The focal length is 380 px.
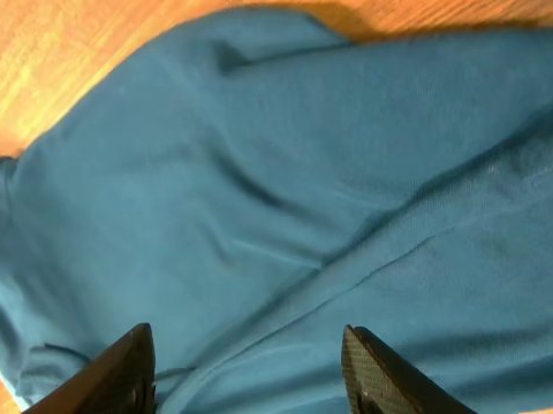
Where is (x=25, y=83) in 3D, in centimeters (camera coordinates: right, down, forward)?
(-25.2, -12.5, 35.9)

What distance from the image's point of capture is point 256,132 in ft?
0.875

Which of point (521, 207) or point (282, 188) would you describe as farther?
point (282, 188)

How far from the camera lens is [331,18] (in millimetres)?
228

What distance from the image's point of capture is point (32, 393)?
474 millimetres

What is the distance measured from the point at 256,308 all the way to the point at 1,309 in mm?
400

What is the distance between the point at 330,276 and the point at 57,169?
0.969 feet

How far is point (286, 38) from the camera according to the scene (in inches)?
9.50

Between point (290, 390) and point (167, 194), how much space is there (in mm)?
193

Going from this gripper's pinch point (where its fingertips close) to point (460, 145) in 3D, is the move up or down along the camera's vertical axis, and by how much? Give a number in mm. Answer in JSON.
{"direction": "up", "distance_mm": 69}

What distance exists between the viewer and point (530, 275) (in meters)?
0.215

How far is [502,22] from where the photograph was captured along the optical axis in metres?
0.195

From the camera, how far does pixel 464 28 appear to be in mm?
202

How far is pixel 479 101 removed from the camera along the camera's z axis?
8.10 inches

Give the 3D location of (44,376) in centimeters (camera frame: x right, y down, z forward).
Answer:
(-29.4, 21.5, 45.4)

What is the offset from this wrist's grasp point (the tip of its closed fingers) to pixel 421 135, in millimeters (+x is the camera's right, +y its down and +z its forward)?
(90, -77, 128)

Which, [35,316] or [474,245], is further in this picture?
[35,316]

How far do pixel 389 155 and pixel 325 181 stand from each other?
0.044 m

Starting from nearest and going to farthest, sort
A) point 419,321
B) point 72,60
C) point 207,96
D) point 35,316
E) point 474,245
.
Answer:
point 474,245 < point 419,321 < point 207,96 < point 72,60 < point 35,316

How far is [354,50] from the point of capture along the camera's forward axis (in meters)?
0.226

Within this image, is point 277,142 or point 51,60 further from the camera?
point 51,60

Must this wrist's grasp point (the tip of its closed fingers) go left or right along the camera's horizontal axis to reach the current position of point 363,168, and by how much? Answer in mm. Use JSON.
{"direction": "right", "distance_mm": 60}

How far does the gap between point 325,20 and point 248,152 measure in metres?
0.100

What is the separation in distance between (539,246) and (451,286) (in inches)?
2.04

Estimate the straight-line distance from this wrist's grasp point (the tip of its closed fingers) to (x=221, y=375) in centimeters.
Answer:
27.8

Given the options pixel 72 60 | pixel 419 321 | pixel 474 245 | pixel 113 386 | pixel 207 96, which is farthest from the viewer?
pixel 72 60

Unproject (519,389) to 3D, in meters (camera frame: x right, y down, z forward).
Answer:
(0.143, 0.108, 0.227)
